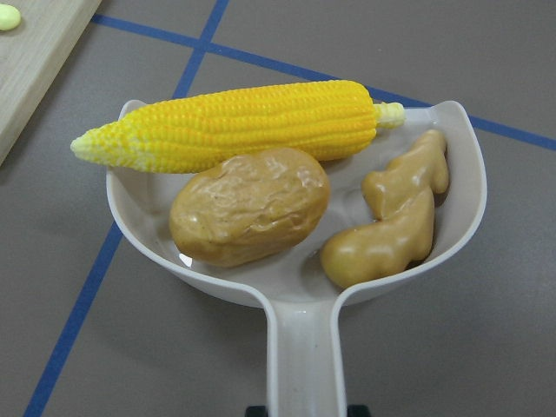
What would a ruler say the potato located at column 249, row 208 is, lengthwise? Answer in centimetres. ~8.6 centimeters
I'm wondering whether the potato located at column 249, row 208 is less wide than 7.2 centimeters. yes
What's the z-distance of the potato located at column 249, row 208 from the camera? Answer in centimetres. ~20.3 centimeters
